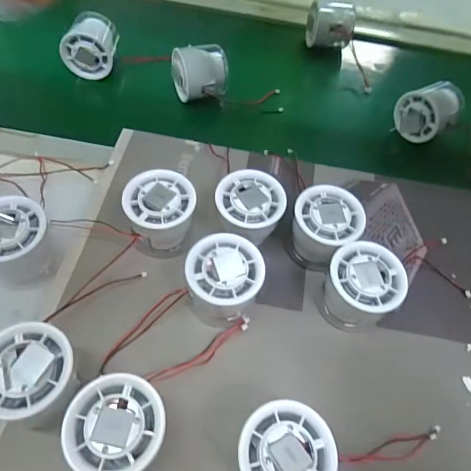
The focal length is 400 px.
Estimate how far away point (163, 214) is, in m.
0.32
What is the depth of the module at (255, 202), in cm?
35.1
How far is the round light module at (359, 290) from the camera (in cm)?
32.3
